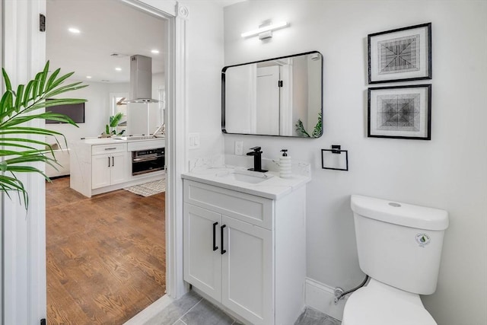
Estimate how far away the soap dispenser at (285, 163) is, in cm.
176.3
